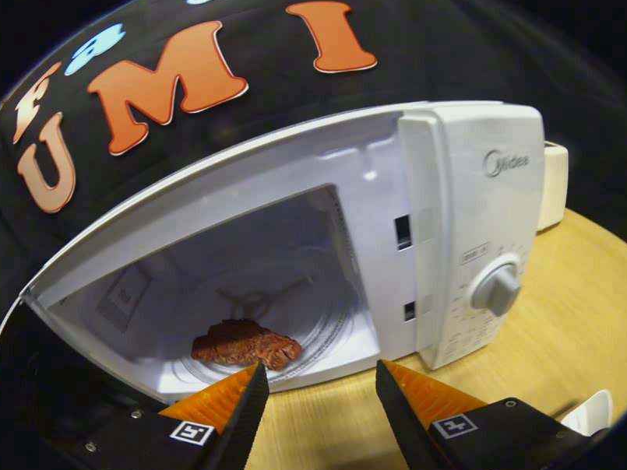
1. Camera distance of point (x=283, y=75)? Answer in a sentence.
In this image, the depth of point (x=283, y=75) is roughly 41.9 cm.
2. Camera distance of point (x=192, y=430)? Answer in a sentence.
In this image, the depth of point (x=192, y=430) is roughly 5.5 cm.
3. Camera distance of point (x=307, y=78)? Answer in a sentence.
In this image, the depth of point (x=307, y=78) is roughly 43.1 cm.
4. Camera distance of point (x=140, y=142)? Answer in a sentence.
In this image, the depth of point (x=140, y=142) is roughly 39.2 cm.
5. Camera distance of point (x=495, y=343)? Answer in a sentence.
In this image, the depth of point (x=495, y=343) is roughly 19.6 cm.
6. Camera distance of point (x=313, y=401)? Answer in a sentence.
In this image, the depth of point (x=313, y=401) is roughly 23.3 cm.
